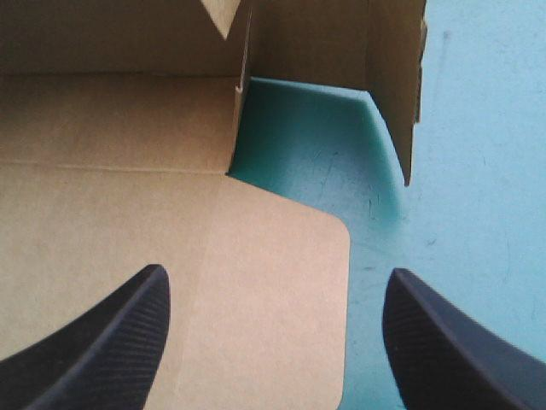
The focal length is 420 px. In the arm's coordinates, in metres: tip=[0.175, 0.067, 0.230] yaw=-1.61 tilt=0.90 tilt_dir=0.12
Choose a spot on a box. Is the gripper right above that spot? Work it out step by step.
Box: pixel (122, 91)
Where the gripper would land: (317, 363)
Gap right in the image ≈ -0.163 m
Gap up in the image ≈ 0.222 m
Image right, in the arm's axes = (cos(yaw), sin(yaw)) = (cos(-1.61), sin(-1.61)) = (-0.039, -0.999)
Image up, in the arm's axes = (-sin(yaw), cos(yaw)) = (0.999, -0.039)
Move = gap right · image right + gap up · image up = -0.163 · (-0.039, -0.999) + 0.222 · (0.999, -0.039) = (0.228, 0.154) m
New position = tip + move = (0.175, 0.067) + (0.228, 0.154) = (0.403, 0.221) m
Length of the move = √(0.228² + 0.154²) = 0.275 m
Lined up (within 0.02 m)? 0.275 ≥ 0.02, so no
